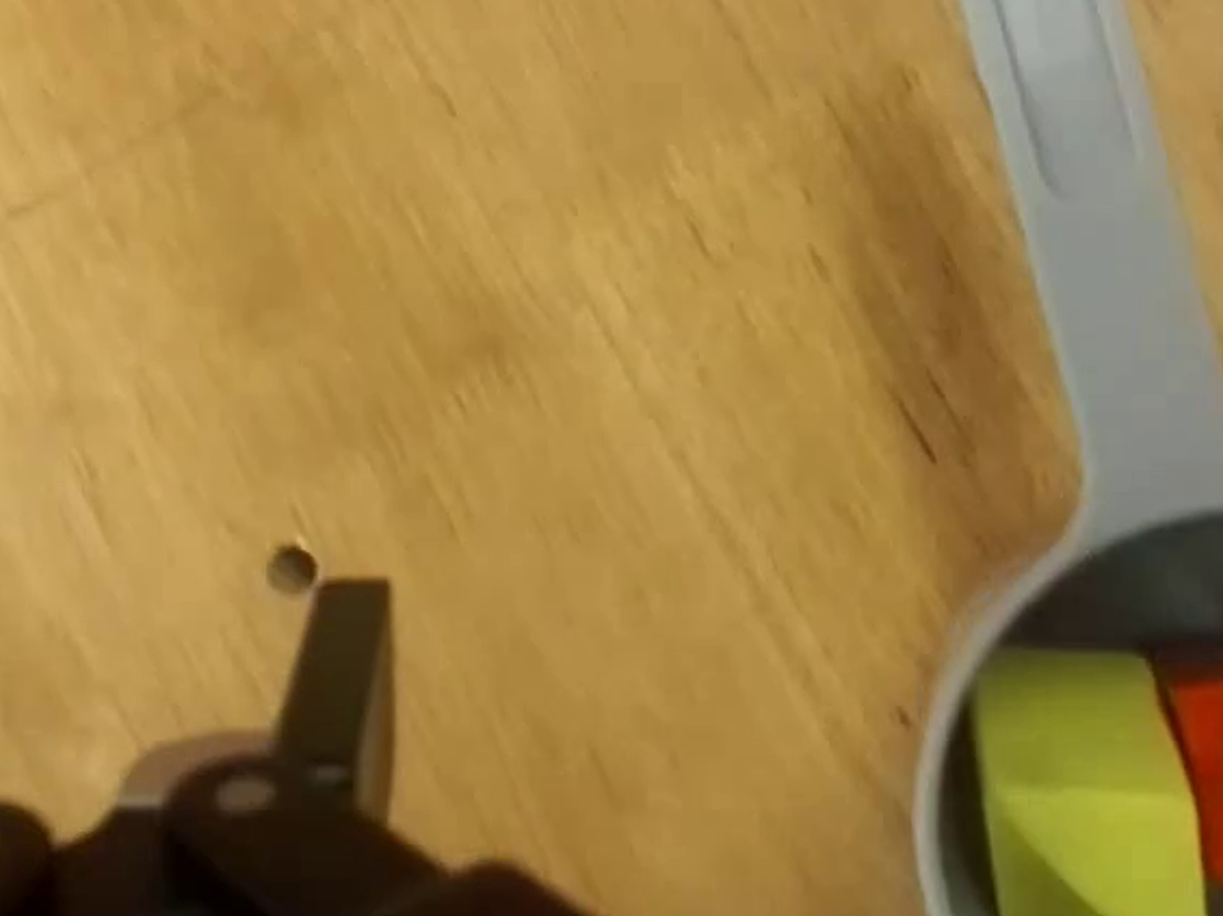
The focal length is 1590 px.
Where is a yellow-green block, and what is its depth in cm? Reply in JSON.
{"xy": [1089, 817], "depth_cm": 21.3}
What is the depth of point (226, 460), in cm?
28.2
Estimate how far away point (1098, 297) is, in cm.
20.2
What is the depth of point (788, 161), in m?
0.26
